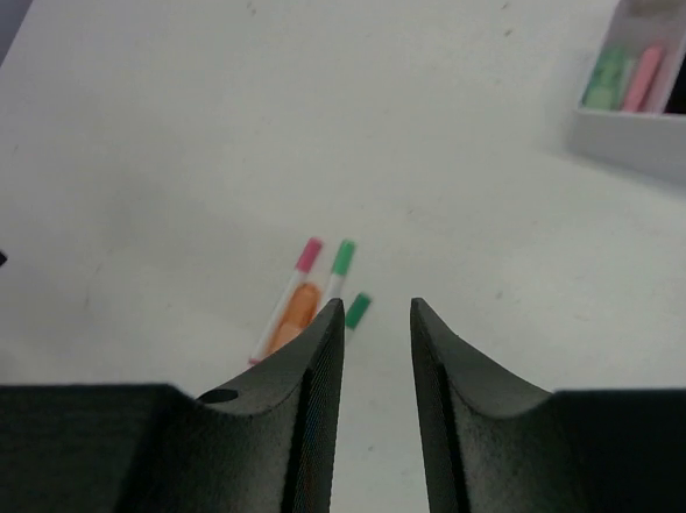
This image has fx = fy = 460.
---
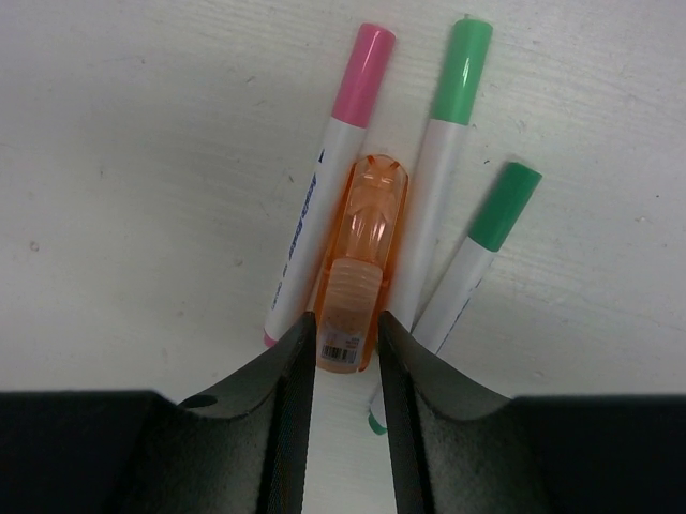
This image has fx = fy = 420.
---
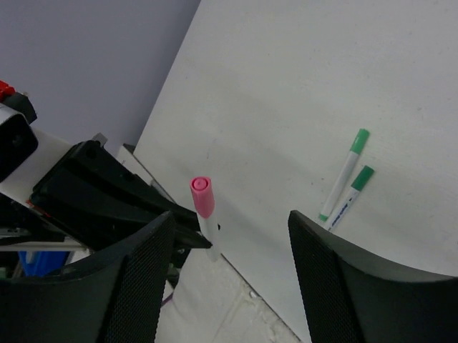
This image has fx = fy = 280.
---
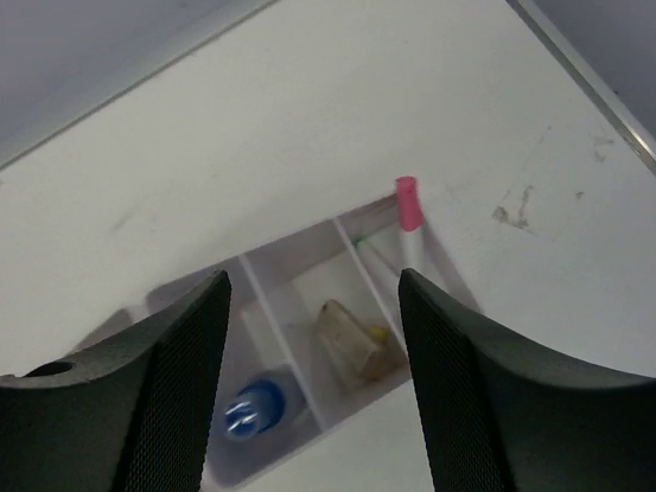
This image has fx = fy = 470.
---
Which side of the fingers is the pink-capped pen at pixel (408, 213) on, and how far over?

It's 5.2 cm right.

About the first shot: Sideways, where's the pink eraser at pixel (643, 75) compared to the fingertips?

17.4 cm right to line up with the pink eraser at pixel (643, 75).

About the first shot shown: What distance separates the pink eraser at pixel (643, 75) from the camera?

Depth: 30.0 cm.

